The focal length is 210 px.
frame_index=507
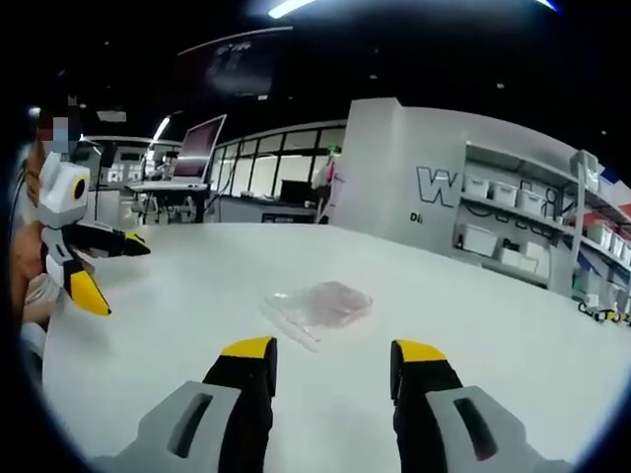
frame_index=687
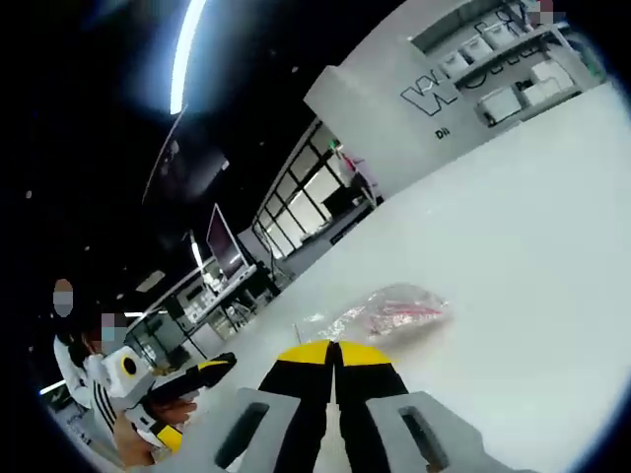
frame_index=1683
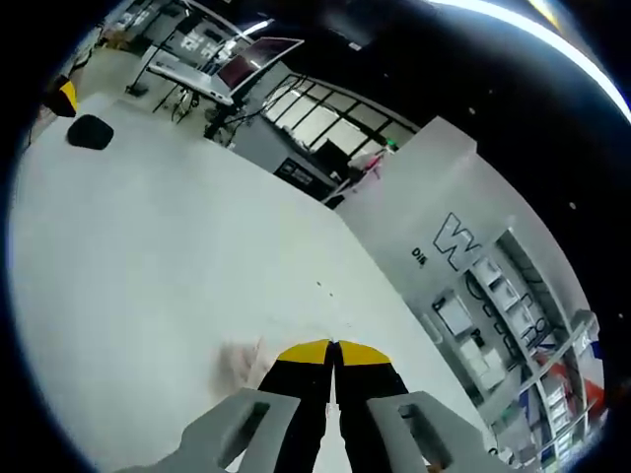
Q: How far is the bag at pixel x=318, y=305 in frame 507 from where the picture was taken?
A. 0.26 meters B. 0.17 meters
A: A
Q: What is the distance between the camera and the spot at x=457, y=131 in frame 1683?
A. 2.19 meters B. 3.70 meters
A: A
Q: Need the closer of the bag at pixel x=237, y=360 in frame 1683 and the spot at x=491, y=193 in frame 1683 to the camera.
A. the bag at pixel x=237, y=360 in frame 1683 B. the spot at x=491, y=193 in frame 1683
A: A
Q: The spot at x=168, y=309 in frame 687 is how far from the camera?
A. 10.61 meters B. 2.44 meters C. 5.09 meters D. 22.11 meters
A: B
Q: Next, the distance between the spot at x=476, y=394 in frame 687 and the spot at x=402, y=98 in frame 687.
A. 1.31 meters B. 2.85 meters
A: B
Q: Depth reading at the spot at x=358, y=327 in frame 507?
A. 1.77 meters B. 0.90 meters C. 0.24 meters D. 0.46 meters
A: C
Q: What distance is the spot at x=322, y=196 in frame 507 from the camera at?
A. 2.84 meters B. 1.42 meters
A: A
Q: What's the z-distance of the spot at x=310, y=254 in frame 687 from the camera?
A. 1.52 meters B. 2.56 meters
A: B
